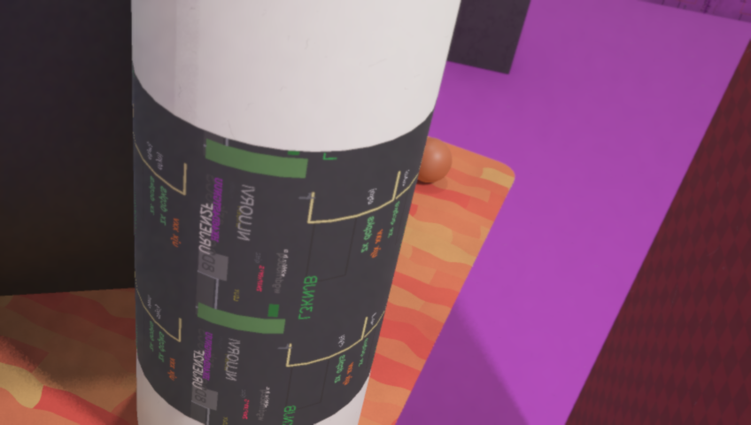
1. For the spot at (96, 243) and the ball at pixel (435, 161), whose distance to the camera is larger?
the ball at pixel (435, 161)
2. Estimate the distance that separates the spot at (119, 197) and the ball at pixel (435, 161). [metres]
0.185m
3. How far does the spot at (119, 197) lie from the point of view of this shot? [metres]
0.344m
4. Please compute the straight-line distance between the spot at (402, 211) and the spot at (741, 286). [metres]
0.576m
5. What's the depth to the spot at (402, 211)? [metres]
0.250m
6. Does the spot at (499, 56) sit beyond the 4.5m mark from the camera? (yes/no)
no
